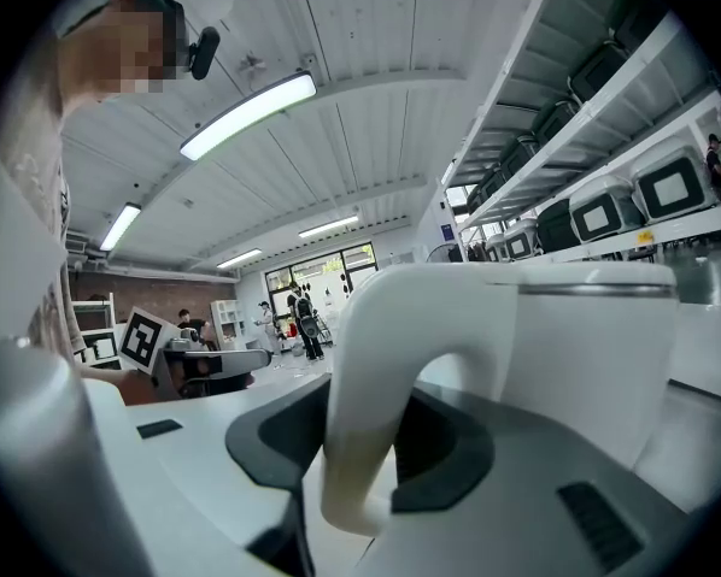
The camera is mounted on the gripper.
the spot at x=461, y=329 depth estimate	6 cm
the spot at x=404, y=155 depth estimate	228 cm
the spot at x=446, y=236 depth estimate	452 cm
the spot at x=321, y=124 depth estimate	150 cm
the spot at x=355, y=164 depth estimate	228 cm
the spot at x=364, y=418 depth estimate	6 cm
